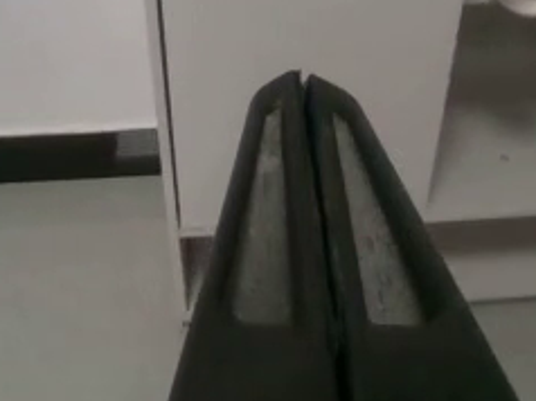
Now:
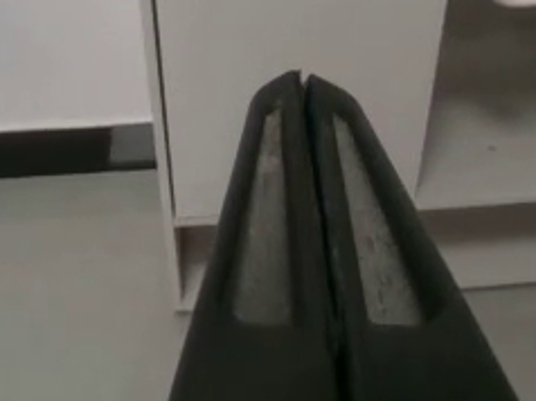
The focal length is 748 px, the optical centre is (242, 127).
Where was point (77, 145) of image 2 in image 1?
[82, 150]
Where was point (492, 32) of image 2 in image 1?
[506, 42]
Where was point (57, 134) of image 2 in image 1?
[62, 139]
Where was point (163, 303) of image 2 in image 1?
[166, 313]
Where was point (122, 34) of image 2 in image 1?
[129, 39]
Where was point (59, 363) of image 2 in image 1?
[61, 374]
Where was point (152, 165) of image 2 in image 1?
[156, 171]
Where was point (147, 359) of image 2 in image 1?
[150, 371]
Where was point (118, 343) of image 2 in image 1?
[121, 354]
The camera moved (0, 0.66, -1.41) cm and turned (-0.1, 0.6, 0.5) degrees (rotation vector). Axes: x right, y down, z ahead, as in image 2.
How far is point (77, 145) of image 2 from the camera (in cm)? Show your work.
Same point in image 1: (82, 150)
Lens distortion: small
Corrected for the turn = (82, 150) rotated by (0.1, -0.6, -0.5) degrees = (74, 150)
Disparity in y = 150 − 145 = 5 px, too small to triangulate
Estimated depth ≈ 87.8 cm
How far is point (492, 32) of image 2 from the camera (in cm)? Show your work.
Same point in image 1: (506, 42)
Lens distortion: small
Corrected for the turn = (506, 42) rotated by (0.1, -0.6, -0.5) degrees = (497, 39)
Disparity in y = 39 − 32 = 7 px, too small to triangulate
Estimated depth ≈ 86.7 cm
